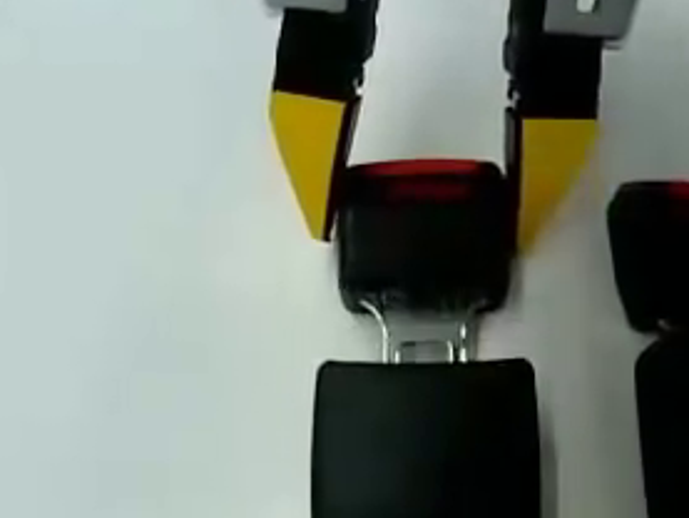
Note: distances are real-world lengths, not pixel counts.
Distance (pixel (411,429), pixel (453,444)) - 0.009 metres
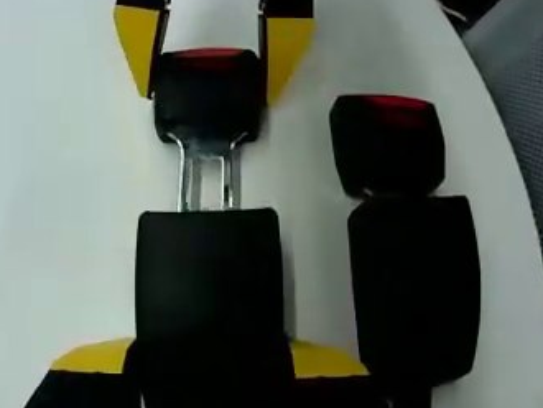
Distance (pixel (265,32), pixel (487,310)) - 0.176 metres
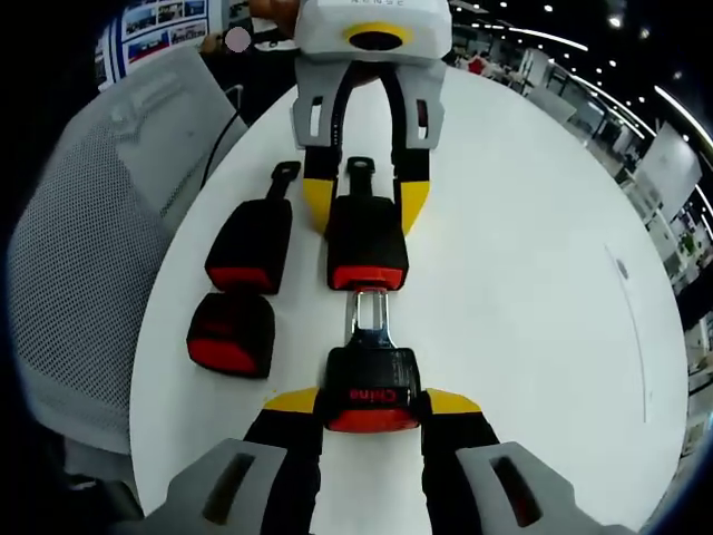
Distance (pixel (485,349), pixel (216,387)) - 0.190 metres
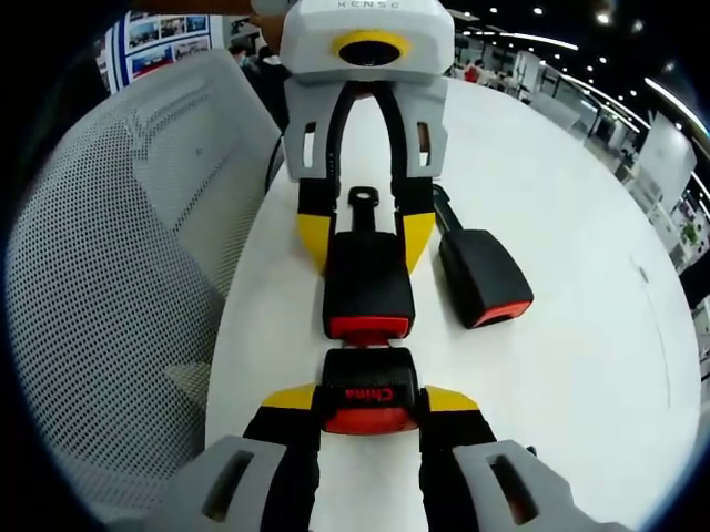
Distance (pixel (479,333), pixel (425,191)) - 0.106 metres
